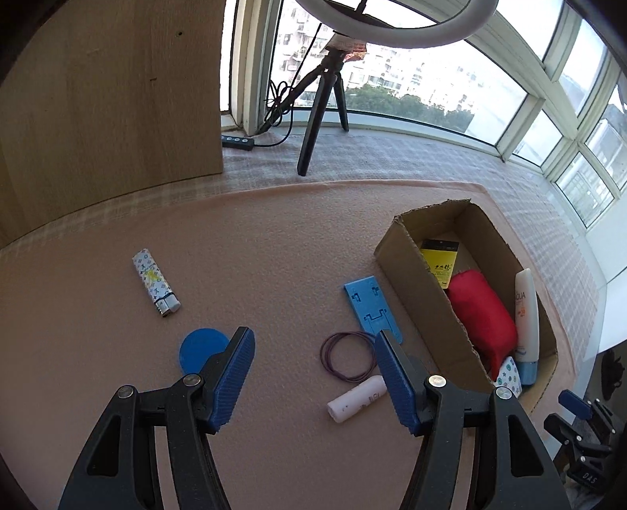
is the camera less than 10 cm away from the blue lid near x=201, y=350
Write 1 for yes and 0 for no. 0
Which is closer: the tripod near x=322, y=104, the blue stand near x=373, y=308? blue stand
For this image, is the camera closer to the yellow card near x=440, y=265 or not, when compared with the lighter near x=156, y=282? Write 1 for yes and 0 for no. 0
how far behind the spot at pixel x=437, y=455, depth-wise, is the spot at pixel x=162, y=312 in centimetres? Round it. Leave out the unit. 15
In this image, which is closer: the small bottle near x=359, y=399 or the spot at pixel x=275, y=215? small bottle near x=359, y=399
The spot at pixel x=214, y=130 or the spot at pixel x=409, y=336, farther from camera? spot at pixel x=214, y=130
Does the spot at pixel x=229, y=255 sit beyond the 40 cm mark from the camera? Write 1 for yes and 0 for no. 0
What is the distance between the camera and the spot at pixel x=439, y=251 in centimetres? Round it. Leave out the unit. 27
